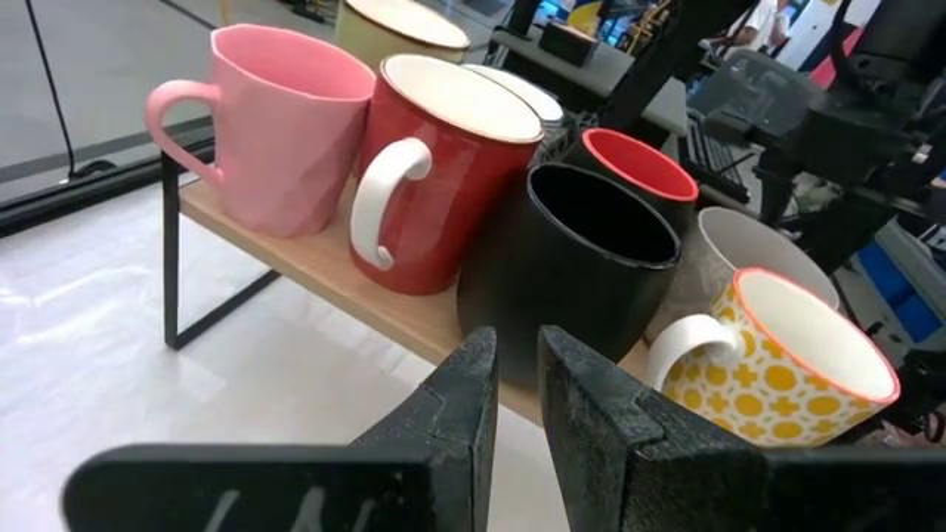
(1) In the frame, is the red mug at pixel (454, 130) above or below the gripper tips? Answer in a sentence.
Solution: The red mug at pixel (454, 130) appears above the gripper tips in the frame.
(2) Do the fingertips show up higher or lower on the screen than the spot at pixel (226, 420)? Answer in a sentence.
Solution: The fingertips are higher in the picture.
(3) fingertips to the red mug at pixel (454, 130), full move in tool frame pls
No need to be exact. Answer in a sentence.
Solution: The gripper should go 21mm left, 41mm up and 138mm forward.
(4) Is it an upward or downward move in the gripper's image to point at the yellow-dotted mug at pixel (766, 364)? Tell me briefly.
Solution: Down in the wrist-cam view.
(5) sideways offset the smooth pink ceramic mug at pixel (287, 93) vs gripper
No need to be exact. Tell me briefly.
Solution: 104mm left.
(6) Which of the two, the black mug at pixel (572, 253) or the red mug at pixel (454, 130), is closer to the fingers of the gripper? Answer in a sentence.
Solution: Pretty sure it's the black mug.
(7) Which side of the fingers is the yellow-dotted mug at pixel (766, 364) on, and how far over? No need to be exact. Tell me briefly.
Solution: Approximately 121mm right.
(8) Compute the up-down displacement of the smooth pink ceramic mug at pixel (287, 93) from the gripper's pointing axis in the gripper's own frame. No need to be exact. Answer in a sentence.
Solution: It's 57mm up.
